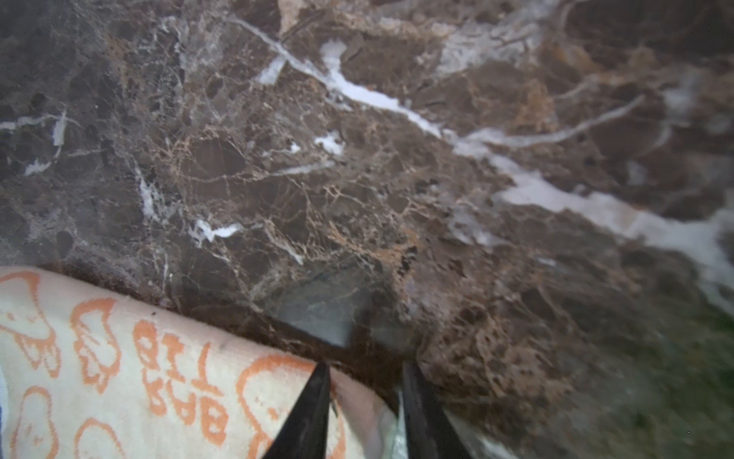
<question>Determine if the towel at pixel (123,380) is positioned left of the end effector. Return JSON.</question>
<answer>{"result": true}</answer>
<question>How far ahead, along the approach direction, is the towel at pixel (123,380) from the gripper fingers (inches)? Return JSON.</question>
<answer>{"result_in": 1.0}</answer>
